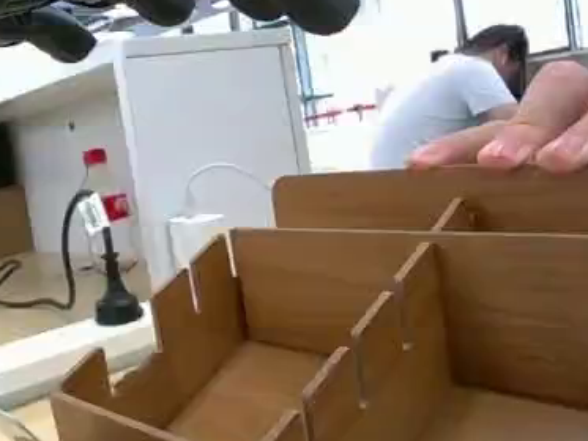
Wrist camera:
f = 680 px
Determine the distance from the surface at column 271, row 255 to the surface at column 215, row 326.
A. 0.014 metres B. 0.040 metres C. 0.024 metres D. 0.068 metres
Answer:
B. 0.040 metres
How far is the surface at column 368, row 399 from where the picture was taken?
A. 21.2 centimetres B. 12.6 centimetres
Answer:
A. 21.2 centimetres
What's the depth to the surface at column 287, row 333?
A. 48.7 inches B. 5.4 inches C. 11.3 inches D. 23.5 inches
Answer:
C. 11.3 inches
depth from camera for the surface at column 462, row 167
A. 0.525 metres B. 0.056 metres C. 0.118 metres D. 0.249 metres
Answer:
D. 0.249 metres
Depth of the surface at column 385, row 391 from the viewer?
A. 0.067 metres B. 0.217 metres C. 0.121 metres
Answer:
B. 0.217 metres
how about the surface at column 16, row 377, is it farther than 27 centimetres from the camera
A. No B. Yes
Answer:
B. Yes
